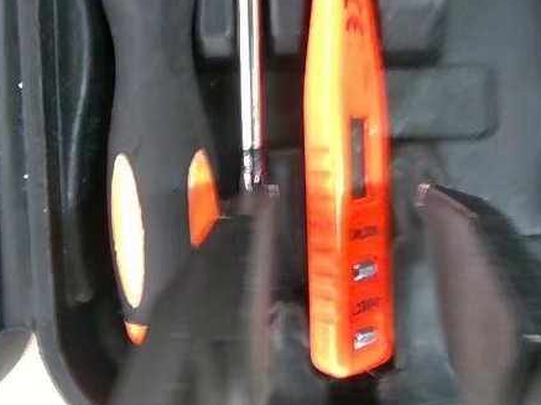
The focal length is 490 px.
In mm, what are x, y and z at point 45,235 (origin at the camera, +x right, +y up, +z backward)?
(-44, -7, -101)

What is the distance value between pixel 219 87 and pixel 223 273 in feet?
0.143

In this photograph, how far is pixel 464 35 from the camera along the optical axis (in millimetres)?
114

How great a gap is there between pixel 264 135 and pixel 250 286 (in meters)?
0.040

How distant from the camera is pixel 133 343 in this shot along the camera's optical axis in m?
0.114

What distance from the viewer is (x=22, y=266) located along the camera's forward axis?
0.335ft

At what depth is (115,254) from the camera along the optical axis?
105 mm

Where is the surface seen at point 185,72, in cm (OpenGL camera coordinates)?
(-1.8, 2.7, -10.4)

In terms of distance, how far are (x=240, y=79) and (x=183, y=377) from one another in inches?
2.54

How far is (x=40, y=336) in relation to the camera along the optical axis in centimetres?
10.4

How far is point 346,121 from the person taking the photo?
98mm

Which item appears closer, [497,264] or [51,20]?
[497,264]

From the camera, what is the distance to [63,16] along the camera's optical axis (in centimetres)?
10.1

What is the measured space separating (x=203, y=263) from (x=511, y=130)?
8.1 cm

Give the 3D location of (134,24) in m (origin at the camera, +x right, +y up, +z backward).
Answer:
(-0.028, 0.037, -0.101)

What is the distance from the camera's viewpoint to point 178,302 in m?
0.078

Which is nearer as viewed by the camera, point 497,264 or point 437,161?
point 497,264

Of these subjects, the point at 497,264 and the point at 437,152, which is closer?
the point at 497,264

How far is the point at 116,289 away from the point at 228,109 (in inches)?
1.84

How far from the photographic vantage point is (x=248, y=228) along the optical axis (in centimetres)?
10.1

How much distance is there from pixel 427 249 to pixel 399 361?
26 millimetres
